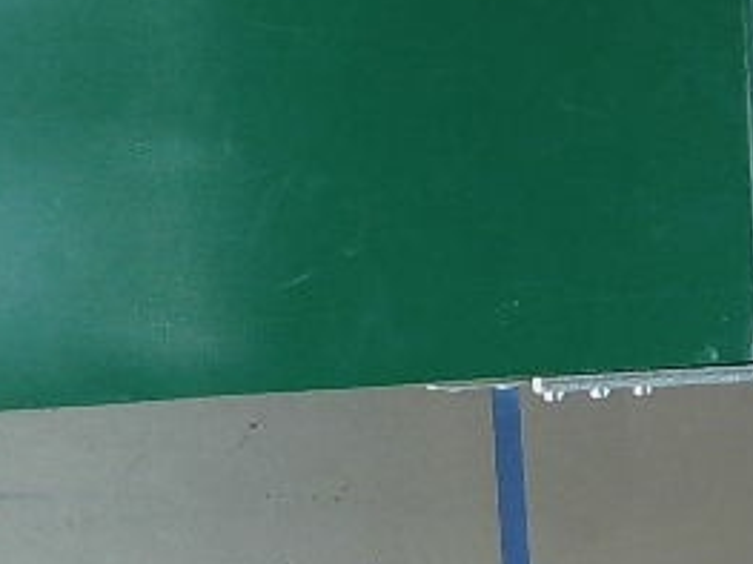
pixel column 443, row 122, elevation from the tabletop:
7 cm
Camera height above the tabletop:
48 cm
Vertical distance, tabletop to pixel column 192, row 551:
0 cm
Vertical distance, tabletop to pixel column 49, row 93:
7 cm
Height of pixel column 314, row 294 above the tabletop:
7 cm
